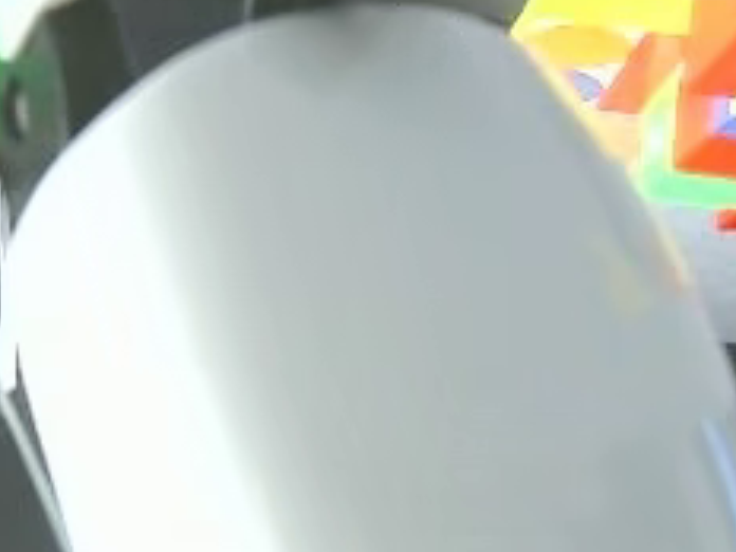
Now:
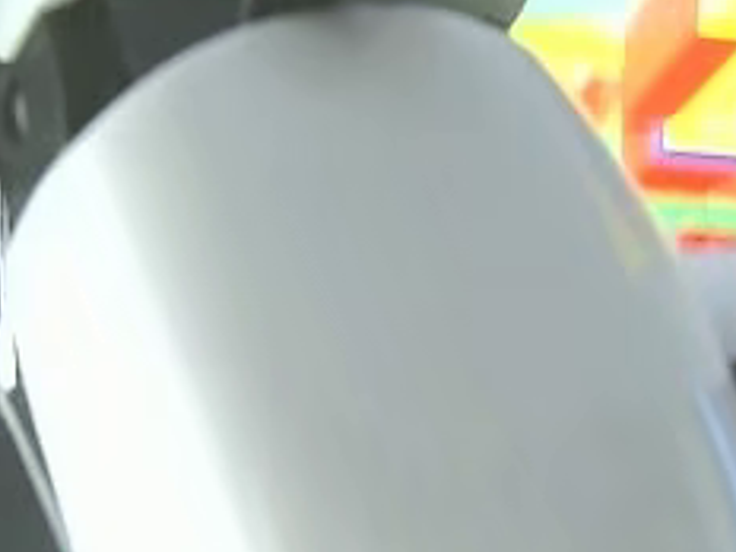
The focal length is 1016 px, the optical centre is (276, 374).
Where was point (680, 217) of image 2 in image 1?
[730, 198]
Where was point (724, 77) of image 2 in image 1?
out of view
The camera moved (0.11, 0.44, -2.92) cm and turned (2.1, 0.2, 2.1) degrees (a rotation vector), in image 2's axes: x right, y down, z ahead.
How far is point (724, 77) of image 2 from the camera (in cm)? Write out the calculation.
Match in image 1: out of view, so can't triangulate
Estimated depth ≈ 23.1 cm
